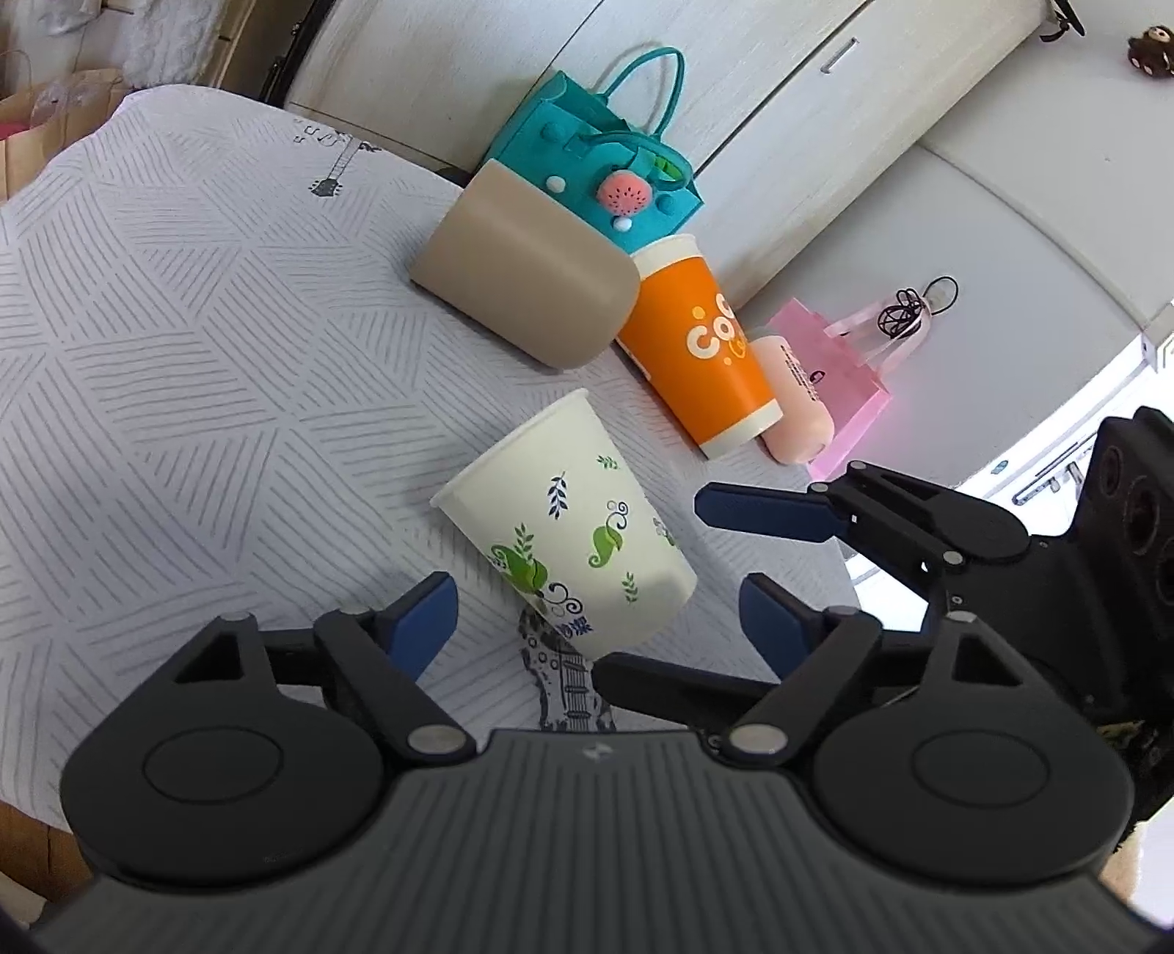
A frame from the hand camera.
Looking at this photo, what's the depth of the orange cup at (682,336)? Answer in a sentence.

The photo places the orange cup at (682,336) at a depth of 327 millimeters.

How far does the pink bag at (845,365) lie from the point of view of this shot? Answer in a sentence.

From the viewpoint of this photo, the pink bag at (845,365) is 902 millimeters away.

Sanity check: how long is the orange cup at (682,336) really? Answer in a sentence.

The longest side of the orange cup at (682,336) is approximately 137 millimeters.

